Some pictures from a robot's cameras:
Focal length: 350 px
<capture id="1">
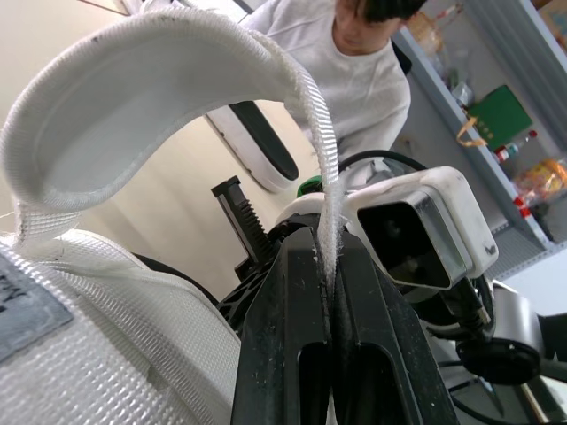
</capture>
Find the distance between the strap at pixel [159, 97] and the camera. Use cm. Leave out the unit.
9
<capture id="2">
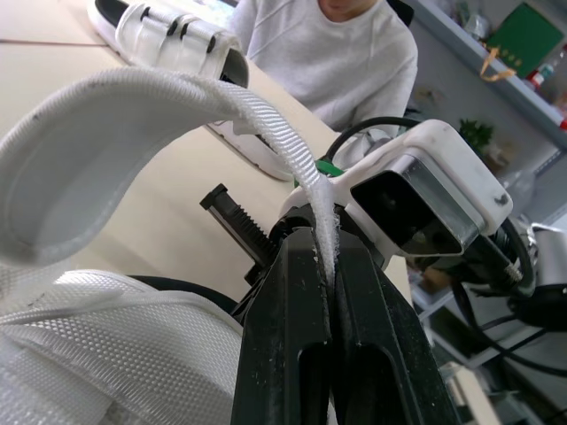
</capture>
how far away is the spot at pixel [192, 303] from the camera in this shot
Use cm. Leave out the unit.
14
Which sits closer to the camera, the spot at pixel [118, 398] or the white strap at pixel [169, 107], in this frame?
white strap at pixel [169, 107]
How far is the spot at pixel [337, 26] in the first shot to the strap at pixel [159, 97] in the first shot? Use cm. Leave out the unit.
82
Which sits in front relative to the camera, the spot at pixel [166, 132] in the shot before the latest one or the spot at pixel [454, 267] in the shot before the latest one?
spot at pixel [166, 132] in the shot before the latest one
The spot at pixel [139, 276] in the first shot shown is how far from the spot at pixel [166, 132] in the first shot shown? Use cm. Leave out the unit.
5
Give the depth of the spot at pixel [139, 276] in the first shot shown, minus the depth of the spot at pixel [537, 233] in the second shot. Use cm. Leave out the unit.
-14
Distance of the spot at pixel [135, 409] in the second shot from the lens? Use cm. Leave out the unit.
9
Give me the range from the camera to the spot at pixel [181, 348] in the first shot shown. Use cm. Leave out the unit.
11
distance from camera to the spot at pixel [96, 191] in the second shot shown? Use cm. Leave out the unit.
9
